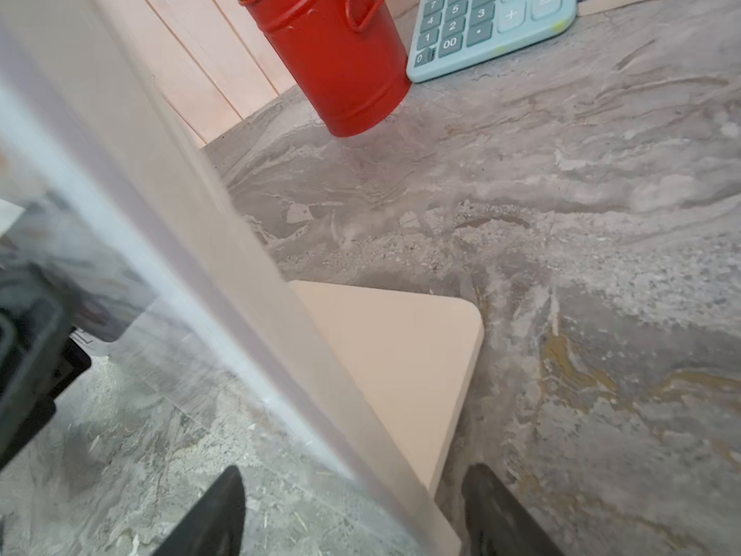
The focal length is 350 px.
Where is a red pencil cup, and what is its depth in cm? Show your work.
Position in the image: (325, 21)
Endpoints: (292, 74), (386, 8)
Size in pixels = sqrt((386 - 292)^2 + (74 - 8)^2) = 115 px
Actual size: about 8.4 cm
Depth = focal length * actual size / size in pixels = 350 * 8.4 / 115 = 25.6 cm
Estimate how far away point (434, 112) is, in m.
0.27
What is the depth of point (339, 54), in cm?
26.1
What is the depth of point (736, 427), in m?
0.11
